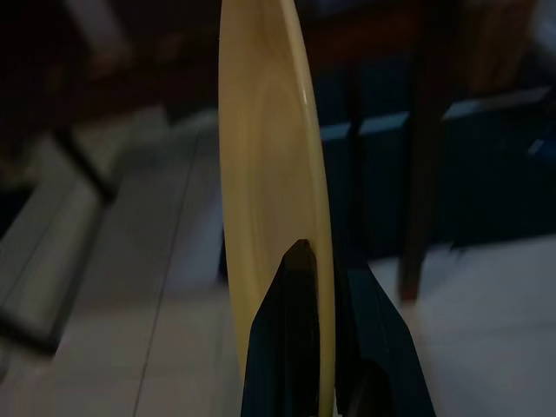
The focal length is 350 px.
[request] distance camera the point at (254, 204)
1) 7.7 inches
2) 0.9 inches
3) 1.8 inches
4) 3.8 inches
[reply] 1) 7.7 inches
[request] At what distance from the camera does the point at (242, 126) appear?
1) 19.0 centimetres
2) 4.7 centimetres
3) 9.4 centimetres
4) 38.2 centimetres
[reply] 1) 19.0 centimetres
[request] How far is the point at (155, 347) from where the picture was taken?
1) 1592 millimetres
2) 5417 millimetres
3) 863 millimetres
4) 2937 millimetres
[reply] 3) 863 millimetres
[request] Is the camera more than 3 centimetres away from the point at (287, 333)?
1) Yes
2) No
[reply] 1) Yes
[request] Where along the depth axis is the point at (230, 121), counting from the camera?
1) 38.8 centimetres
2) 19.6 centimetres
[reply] 2) 19.6 centimetres
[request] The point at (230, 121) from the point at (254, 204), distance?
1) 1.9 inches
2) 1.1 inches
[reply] 1) 1.9 inches
